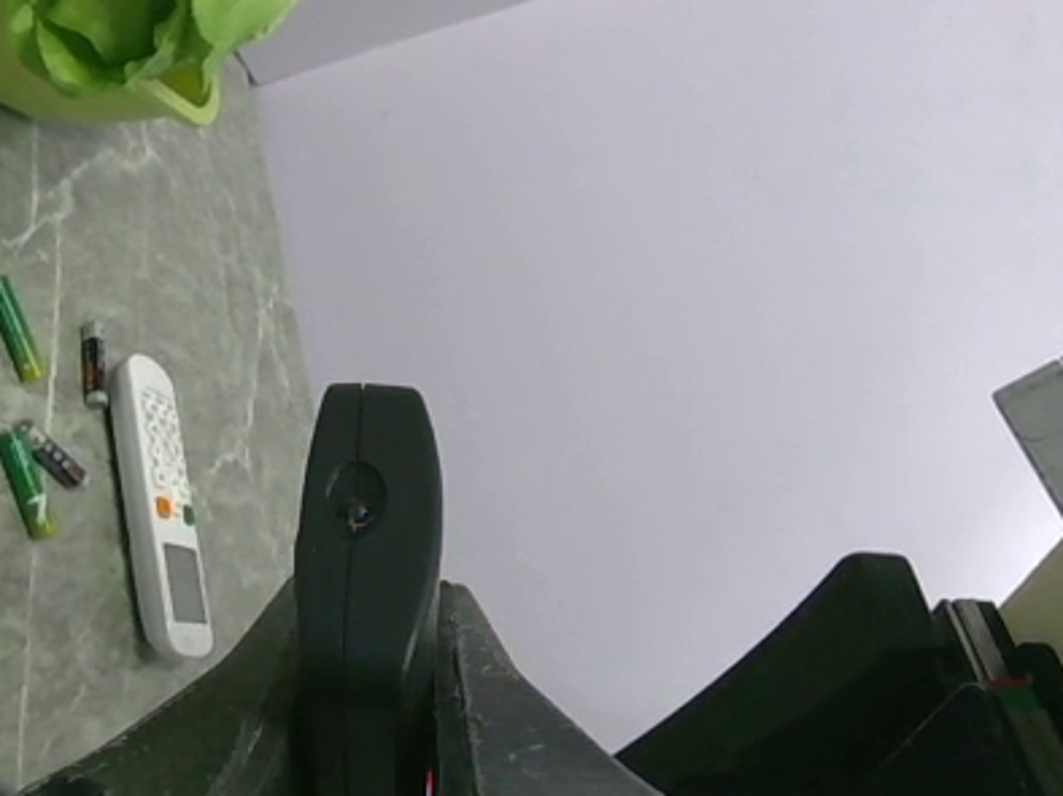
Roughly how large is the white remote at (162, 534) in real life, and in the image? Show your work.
Real size ~ 14.3 cm
Endpoints: (136, 354), (181, 656)
Size in pixels = sqrt((181 - 136)**2 + (656 - 354)**2) = 305 px
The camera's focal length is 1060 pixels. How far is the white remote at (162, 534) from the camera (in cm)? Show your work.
Distance = focal length * real size / size in pixels = 1060 * 14.3 / 305 = 49.7 cm
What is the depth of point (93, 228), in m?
0.53
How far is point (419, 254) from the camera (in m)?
0.91
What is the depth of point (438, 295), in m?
0.90
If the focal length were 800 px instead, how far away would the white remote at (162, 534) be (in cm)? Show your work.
Distance = focal length * real size / size in pixels = 800 * 14.3 / 305 = 37.5 cm
